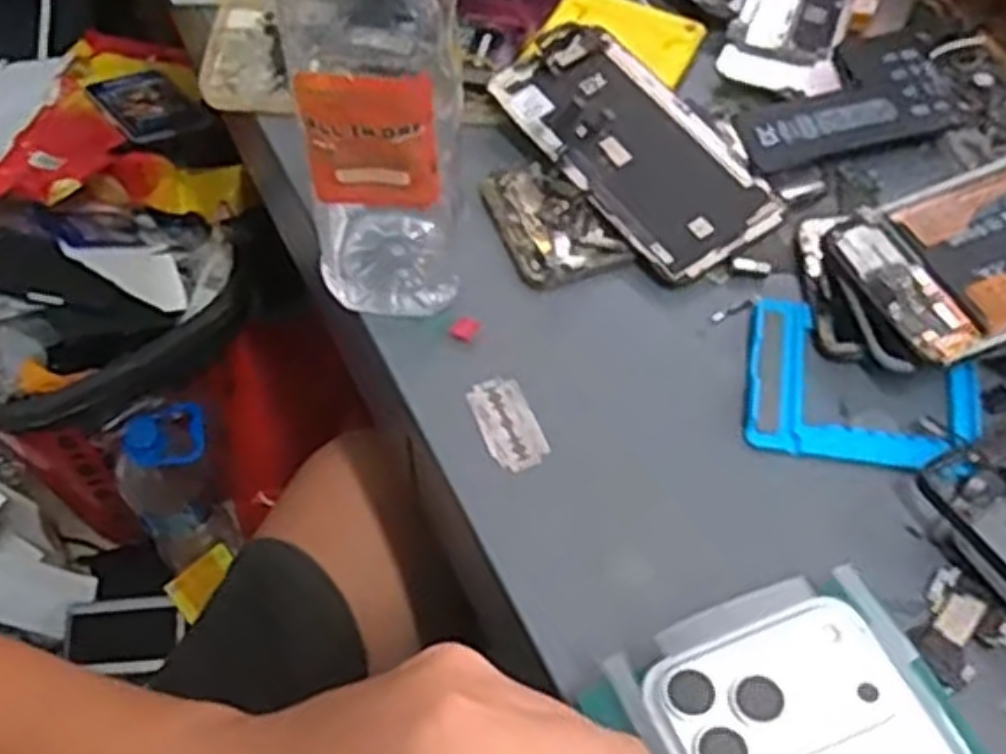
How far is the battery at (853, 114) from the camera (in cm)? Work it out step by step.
Endpoints: (737, 132), (949, 80)
Physical size ≈ 9.6 cm
Size in pixels = √((949 - 737)² + (132 - 80)²) = 218 px
Focal length ≈ 1050 px
Depth = focal length · physical size / size in pixels = 1050 · 9.6 / 218 = 46.2 cm
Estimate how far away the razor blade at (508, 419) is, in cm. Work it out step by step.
Endpoints: (483, 381), (528, 470)
Physical size ≈ 3.9 cm
Size in pixels = √((528 - 483)² + (470 - 381)²) = 100 px
Depth = focal length · physical size / size in pixels = 1050 · 3.9 / 100 = 41.0 cm
